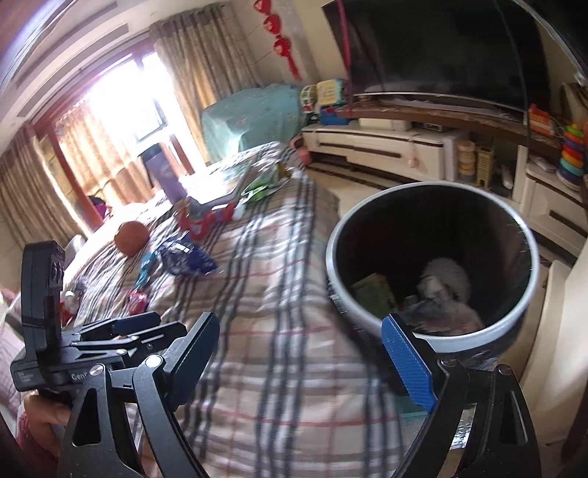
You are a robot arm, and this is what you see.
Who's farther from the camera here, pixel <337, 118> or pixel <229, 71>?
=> pixel <229, 71>
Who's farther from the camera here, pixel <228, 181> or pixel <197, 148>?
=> pixel <197, 148>
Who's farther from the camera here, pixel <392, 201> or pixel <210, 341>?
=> pixel <392, 201>
